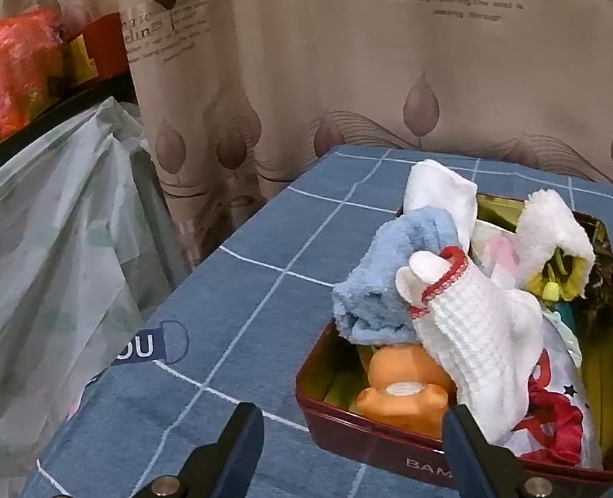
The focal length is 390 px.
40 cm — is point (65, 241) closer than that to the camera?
No.
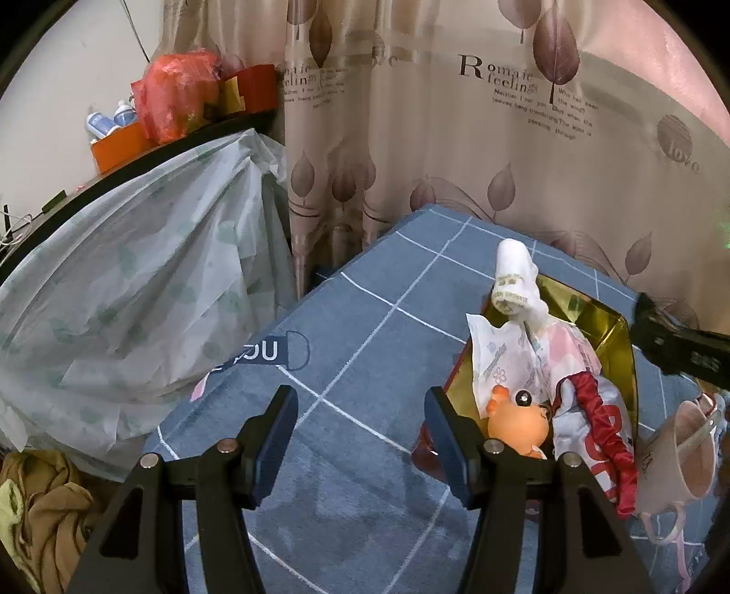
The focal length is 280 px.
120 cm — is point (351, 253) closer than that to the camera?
Yes.
